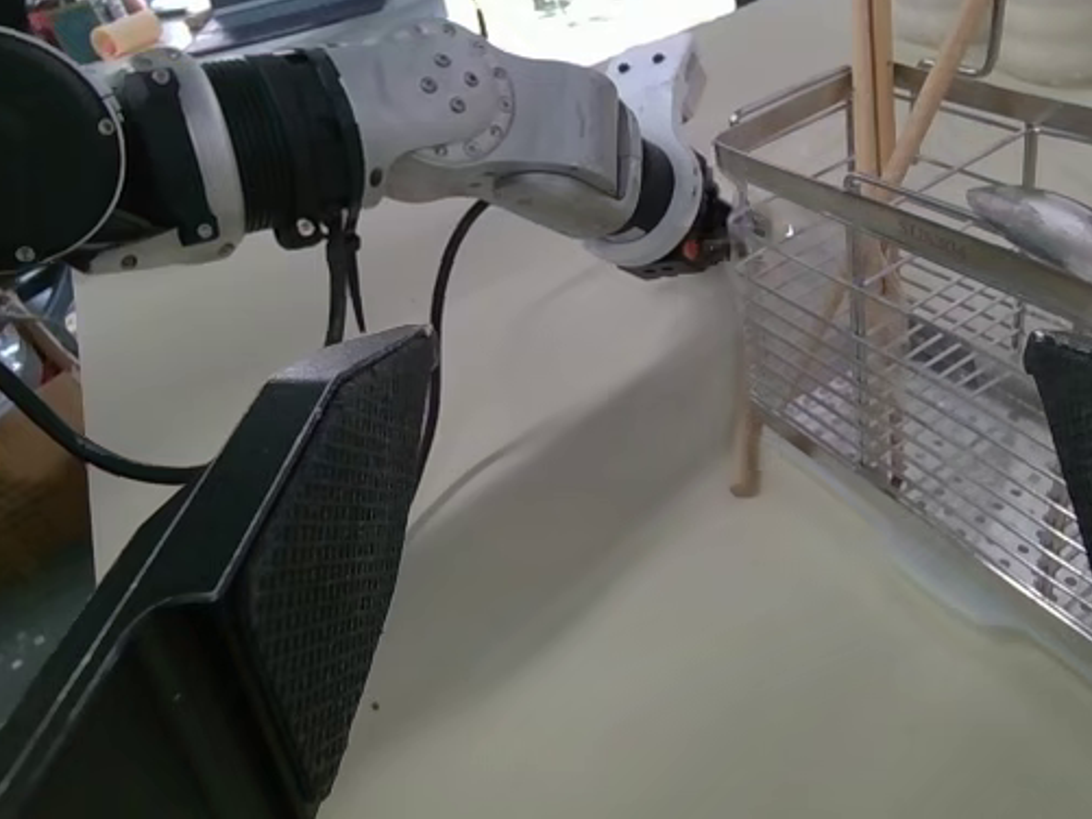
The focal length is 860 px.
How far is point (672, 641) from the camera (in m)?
0.293
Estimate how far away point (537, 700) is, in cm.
28.5
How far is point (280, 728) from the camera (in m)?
0.063
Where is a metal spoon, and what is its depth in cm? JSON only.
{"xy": [1066, 236], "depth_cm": 20.0}
